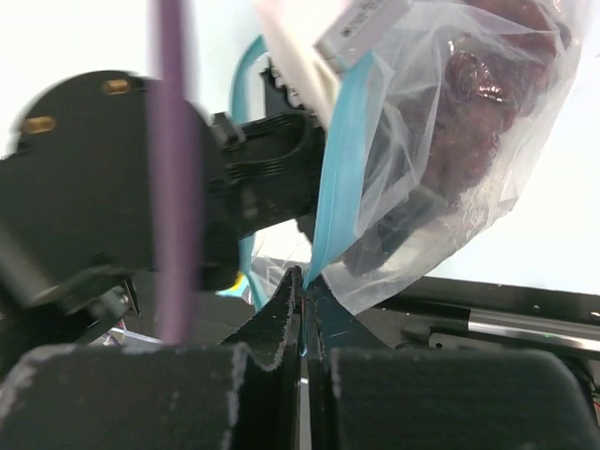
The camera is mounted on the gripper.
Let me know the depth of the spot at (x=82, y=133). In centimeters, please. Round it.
From the lens, the spot at (x=82, y=133) is about 11 cm away.
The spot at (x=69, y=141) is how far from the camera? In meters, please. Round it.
The spot at (x=69, y=141) lies at roughly 0.11 m from the camera.
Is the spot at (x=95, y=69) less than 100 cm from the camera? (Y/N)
Y.
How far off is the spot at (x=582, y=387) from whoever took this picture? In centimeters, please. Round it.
The z-distance from the camera to the spot at (x=582, y=387) is 31 cm.
